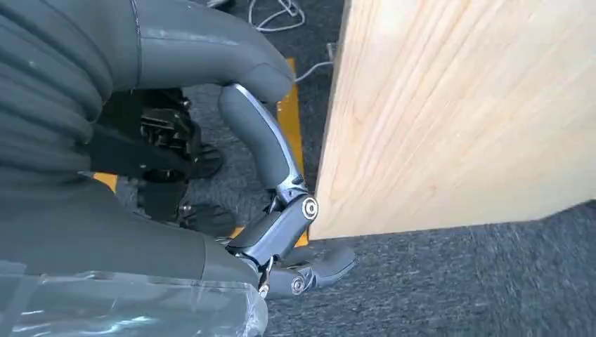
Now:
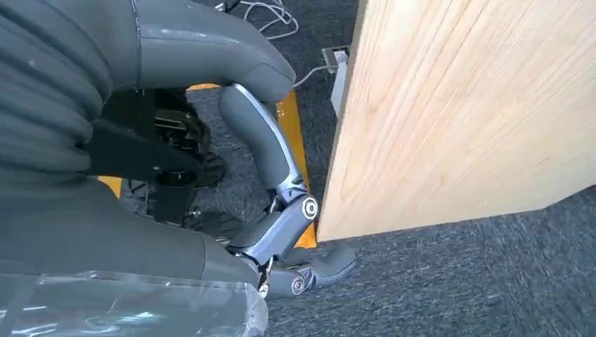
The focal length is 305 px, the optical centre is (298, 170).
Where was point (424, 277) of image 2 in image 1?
[413, 281]
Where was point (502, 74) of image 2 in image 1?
[495, 91]
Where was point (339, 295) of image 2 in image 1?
[326, 294]
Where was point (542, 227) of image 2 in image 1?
[536, 238]
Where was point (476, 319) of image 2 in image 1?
[462, 326]
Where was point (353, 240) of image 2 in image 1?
[345, 240]
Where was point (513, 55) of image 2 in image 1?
[506, 73]
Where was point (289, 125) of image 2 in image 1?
[289, 122]
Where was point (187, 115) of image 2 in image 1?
[176, 115]
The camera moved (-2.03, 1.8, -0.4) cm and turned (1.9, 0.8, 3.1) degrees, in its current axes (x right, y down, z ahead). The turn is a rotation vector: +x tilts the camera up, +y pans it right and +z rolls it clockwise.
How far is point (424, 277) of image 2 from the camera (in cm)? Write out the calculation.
Match in image 1: (413, 281)
Lens distortion: small
Corrected for the turn = (413, 281) rotated by (-1.9, -0.8, -3.1) degrees = (416, 286)
Disparity in y = 286 - 277 = 9 px, too small to triangulate
Estimated depth: about 69.8 cm
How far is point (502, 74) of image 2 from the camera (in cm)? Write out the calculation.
Match in image 1: (495, 91)
Lens distortion: small
Corrected for the turn = (495, 91) rotated by (-1.9, -0.8, -3.1) degrees = (483, 92)
Disparity in x = 483 - 502 = -19 px
Pixels from centre = 483 - 298 = 185 px
Depth = (focal length * move right - pixels from centre * move ahead) / disparity = (305 * (-2.03) - 185 * (-0.4)) / (-19) = (-619.15 - (-74)) / (-19) = -545.15 / (-19) = 28.7 cm
